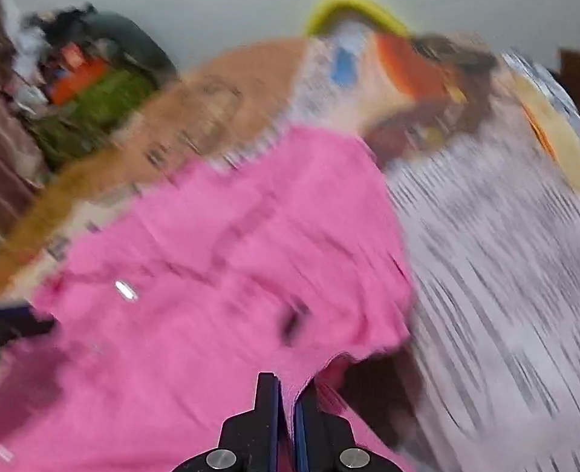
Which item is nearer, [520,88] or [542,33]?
[520,88]

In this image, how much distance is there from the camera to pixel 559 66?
0.600 metres

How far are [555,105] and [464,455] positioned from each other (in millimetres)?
508

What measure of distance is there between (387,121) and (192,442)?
33.2cm

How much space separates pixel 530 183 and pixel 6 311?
0.446m

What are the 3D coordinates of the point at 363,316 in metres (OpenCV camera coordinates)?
(0.043, 0.046, 0.212)

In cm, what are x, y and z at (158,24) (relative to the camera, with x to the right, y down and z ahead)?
(-59.2, -101.8, 148.3)

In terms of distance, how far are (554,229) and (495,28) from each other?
131.3cm

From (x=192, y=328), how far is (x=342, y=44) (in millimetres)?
609

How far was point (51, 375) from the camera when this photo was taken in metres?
0.249

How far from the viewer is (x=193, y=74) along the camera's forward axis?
2.579 feet

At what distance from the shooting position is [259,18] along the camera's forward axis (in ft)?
4.496

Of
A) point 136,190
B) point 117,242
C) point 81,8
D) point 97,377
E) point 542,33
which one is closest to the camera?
point 97,377

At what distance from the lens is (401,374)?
19.1cm

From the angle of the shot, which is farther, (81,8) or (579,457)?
(81,8)

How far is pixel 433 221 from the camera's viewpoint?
25.7 cm

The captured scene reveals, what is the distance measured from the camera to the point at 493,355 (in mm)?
167

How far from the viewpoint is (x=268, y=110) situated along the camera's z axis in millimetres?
575

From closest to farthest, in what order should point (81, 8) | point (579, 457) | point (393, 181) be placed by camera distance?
point (579, 457), point (393, 181), point (81, 8)

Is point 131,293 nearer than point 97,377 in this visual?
No

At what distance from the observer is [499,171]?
254mm

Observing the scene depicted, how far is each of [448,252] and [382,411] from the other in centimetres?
10.8

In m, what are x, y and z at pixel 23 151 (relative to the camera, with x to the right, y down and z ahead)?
(-1.383, -0.509, 1.584)
